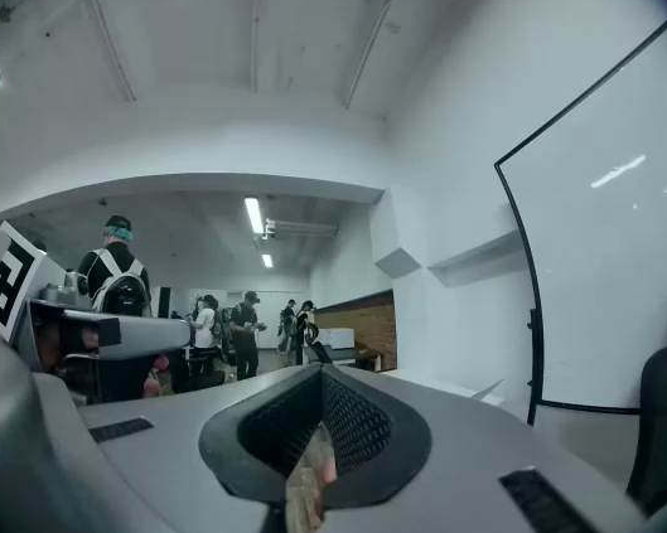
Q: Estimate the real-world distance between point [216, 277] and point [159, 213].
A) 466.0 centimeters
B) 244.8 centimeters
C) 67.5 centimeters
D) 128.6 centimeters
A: B
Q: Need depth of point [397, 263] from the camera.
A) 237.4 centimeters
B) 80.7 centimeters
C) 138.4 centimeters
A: C
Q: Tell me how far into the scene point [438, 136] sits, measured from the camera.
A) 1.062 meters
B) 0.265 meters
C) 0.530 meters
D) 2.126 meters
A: A
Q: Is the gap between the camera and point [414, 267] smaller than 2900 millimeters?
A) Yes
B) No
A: A
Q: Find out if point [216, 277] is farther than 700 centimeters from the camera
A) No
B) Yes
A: A
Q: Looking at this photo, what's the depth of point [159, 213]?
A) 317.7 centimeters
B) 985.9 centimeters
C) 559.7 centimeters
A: A
